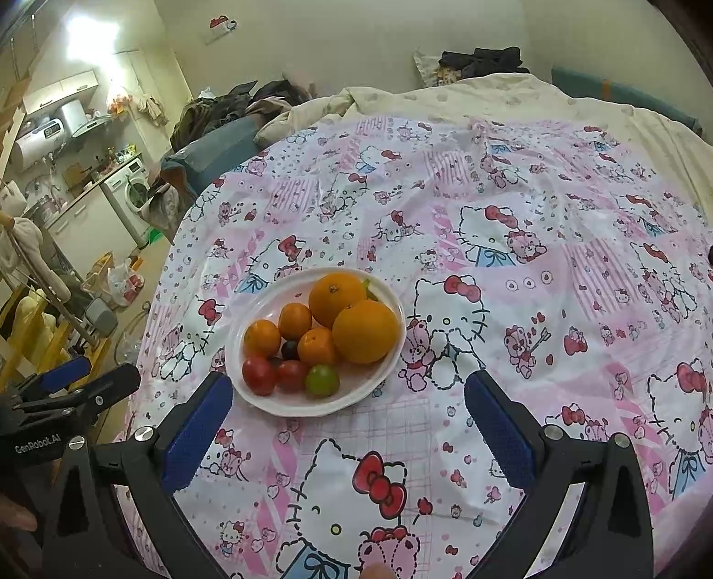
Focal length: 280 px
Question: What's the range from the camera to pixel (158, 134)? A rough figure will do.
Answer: Approximately 212cm.

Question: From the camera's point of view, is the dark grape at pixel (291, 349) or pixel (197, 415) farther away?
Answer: The dark grape at pixel (291, 349).

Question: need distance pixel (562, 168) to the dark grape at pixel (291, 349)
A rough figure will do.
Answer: Approximately 58cm.

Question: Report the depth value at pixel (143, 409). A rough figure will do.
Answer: Approximately 26cm.

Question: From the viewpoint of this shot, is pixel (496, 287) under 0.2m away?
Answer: No.

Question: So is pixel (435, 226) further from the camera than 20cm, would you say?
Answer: Yes.

